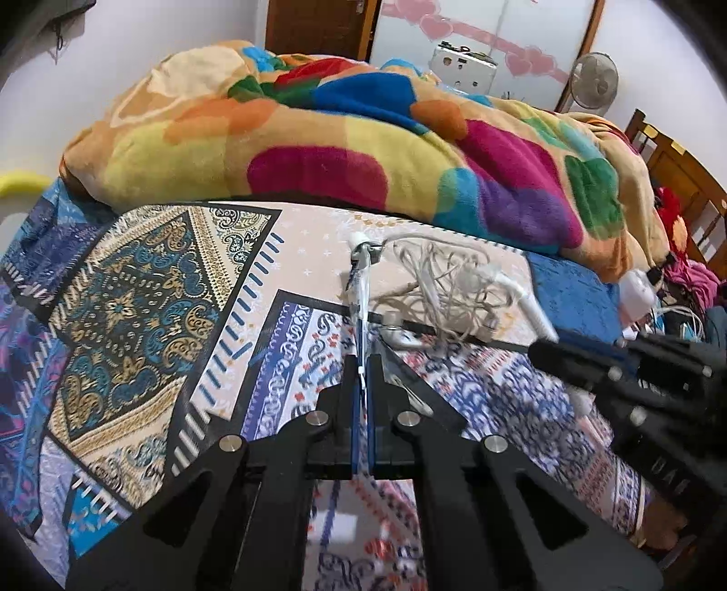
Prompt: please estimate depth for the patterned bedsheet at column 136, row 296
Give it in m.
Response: 0.155 m

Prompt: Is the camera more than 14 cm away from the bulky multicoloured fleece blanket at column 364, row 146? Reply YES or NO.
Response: YES

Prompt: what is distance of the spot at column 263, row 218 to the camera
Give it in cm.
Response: 20.9 cm

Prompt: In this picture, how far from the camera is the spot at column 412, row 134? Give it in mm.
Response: 267 mm

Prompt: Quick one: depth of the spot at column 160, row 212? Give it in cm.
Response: 20.7 cm

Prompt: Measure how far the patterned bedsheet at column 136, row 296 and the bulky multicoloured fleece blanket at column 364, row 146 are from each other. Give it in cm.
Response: 24.1 cm

